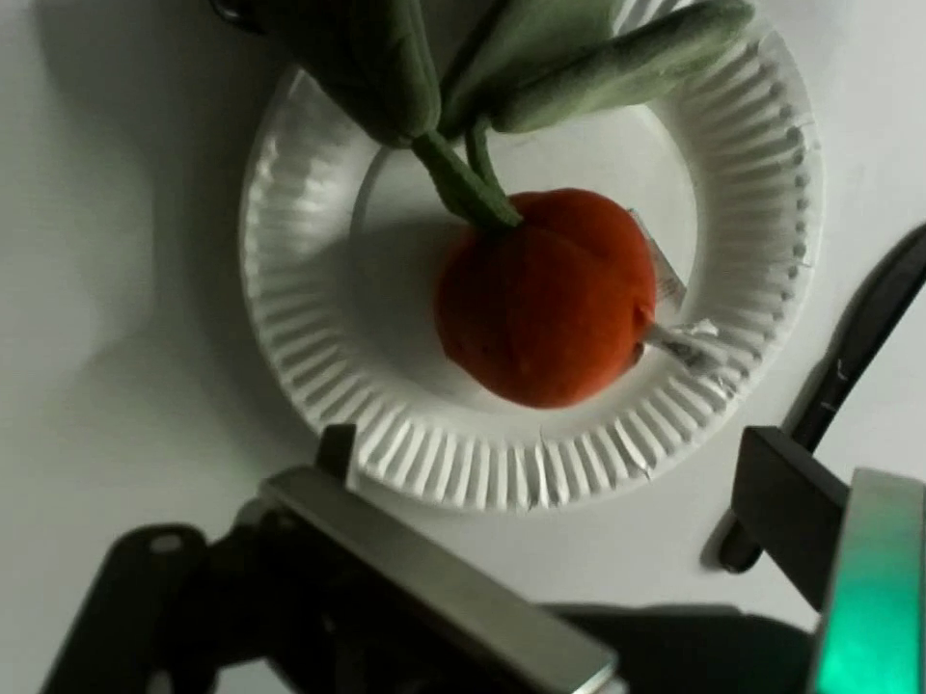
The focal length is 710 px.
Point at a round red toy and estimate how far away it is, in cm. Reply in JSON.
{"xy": [549, 298], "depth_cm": 21.6}
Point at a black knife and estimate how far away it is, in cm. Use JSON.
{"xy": [868, 328], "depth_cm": 30.9}
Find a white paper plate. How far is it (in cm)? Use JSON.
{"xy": [490, 472], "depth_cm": 30.8}
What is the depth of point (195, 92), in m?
0.257
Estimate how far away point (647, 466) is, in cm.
30.9
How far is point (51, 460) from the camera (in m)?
0.295
